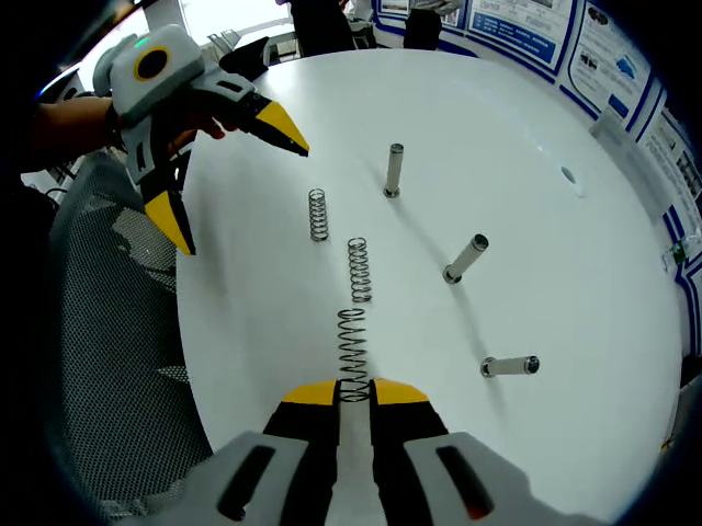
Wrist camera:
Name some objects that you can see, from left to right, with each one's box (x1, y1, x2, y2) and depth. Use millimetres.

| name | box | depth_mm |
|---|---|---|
| silver metal cylinder | [383, 144, 404, 198] | 209 |
| silver metal cylinder | [443, 233, 489, 284] | 171 |
| silver metal cylinder | [480, 356, 540, 378] | 144 |

